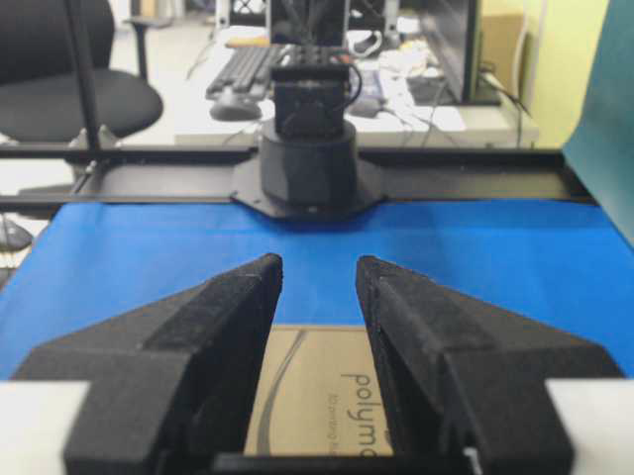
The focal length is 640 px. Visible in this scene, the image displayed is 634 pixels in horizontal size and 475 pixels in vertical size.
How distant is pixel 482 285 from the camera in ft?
1.672

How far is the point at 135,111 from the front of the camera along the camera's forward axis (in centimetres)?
139.2

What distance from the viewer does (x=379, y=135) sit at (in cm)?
95.7

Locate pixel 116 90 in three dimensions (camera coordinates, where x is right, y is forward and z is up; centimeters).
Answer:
(-45.5, 149.0, 36.2)

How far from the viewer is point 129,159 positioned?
0.726 meters

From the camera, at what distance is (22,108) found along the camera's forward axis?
53.86 inches

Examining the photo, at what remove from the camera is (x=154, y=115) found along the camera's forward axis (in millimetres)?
1435

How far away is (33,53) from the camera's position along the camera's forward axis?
4.916ft

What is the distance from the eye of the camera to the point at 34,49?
4.908ft

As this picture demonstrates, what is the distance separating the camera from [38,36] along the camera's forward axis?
4.887 ft
